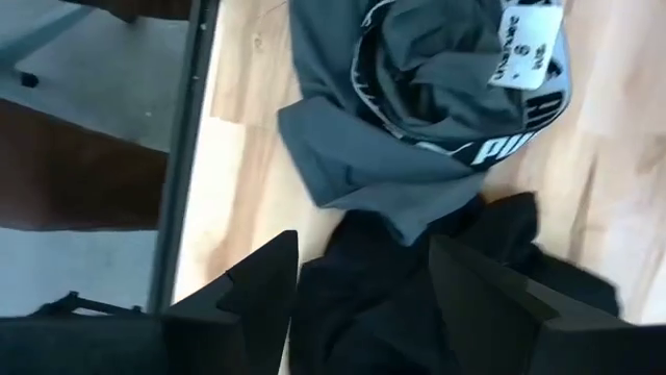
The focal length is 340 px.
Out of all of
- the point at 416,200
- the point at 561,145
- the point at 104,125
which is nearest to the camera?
the point at 416,200

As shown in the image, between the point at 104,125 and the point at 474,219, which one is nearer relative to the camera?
the point at 474,219

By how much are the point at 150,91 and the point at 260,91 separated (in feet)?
2.926

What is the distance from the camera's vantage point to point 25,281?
3.456 ft

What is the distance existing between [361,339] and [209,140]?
0.618 feet

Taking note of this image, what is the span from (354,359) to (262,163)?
164mm

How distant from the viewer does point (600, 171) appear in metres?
0.246

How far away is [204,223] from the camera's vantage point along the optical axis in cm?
26.5

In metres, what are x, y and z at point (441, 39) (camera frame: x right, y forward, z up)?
(0.068, 0.212, 0.096)

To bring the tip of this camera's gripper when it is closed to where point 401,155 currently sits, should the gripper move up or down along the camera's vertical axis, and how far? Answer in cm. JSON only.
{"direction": "up", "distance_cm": 4.0}

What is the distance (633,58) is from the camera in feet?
0.776

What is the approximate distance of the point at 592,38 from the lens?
236 millimetres

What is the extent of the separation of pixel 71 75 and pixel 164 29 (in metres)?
0.314

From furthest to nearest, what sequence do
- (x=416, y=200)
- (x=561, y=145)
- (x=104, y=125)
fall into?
(x=104, y=125)
(x=561, y=145)
(x=416, y=200)

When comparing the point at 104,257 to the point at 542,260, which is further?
the point at 104,257

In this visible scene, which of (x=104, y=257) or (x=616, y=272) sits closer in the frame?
(x=616, y=272)

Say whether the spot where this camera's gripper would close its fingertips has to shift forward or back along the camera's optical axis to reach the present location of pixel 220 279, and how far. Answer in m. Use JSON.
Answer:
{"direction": "back", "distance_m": 0.038}

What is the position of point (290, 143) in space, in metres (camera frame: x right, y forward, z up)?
(-0.032, 0.241, 0.034)

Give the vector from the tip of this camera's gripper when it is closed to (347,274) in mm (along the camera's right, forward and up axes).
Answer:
(-2, 134, -42)

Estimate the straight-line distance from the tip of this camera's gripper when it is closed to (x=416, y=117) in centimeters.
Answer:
12.6

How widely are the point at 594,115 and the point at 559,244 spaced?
0.322 feet

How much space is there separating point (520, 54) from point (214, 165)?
228mm

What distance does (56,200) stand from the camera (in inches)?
20.18

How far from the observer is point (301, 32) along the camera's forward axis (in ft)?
0.756

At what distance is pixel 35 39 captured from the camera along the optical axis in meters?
0.910

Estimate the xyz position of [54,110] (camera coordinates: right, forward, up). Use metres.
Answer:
(-0.834, 0.989, 0.236)

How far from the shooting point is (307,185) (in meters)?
0.253
